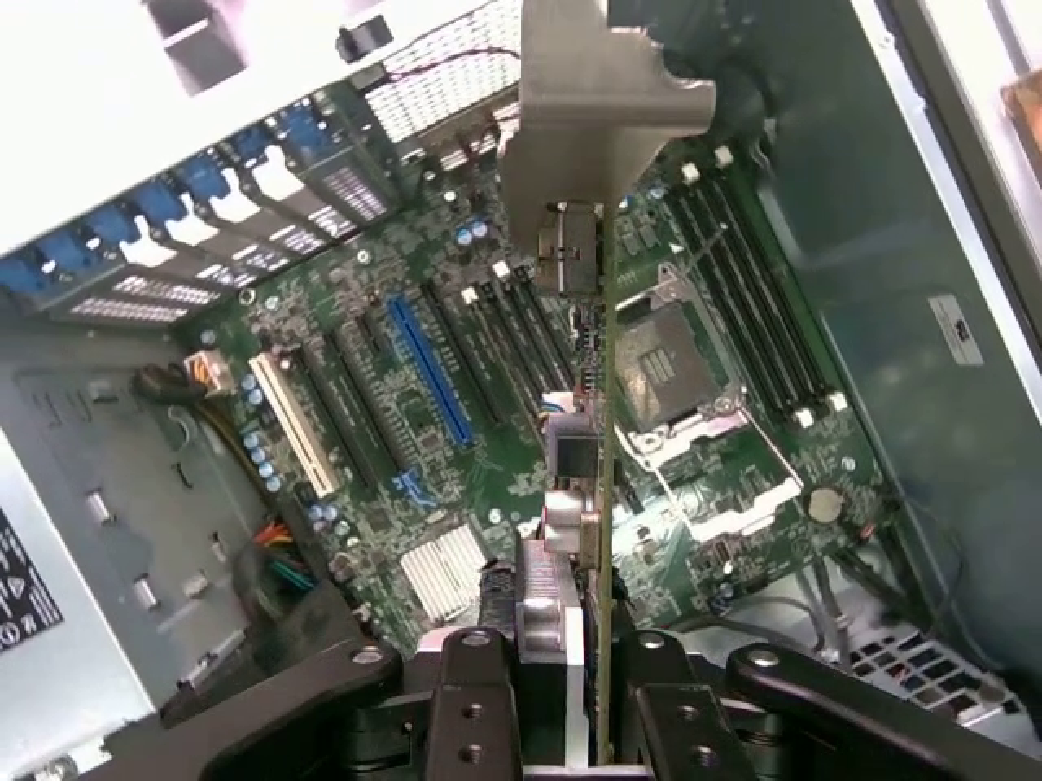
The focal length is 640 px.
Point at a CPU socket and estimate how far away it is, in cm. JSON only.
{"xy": [676, 350], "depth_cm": 36.0}
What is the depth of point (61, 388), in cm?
25.9
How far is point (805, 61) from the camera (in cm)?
25.4
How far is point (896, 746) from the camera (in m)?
0.080
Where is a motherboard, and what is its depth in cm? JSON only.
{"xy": [391, 487], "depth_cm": 36.7}
